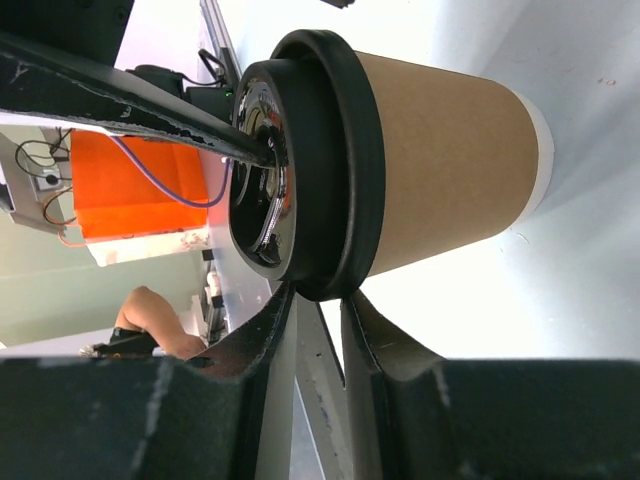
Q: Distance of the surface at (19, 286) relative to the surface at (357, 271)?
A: 2.074 m
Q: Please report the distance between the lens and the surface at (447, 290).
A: 0.204 m
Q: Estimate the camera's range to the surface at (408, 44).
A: 0.207 m
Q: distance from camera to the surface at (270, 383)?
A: 0.067 m
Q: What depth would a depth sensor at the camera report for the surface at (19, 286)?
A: 1.686 m
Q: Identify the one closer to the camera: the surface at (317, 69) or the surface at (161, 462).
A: the surface at (161, 462)
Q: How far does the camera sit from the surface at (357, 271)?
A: 0.114 m
